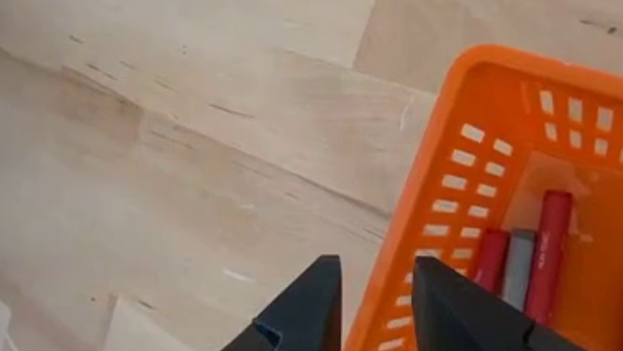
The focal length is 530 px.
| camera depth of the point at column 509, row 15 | 17.7 cm |
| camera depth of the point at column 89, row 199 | 28.2 cm |
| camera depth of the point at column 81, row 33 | 29.4 cm |
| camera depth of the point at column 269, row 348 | 6.6 cm |
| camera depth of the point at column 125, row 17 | 27.7 cm |
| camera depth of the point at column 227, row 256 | 23.3 cm |
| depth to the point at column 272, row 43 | 22.7 cm |
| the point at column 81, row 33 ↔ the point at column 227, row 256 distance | 15.6 cm |
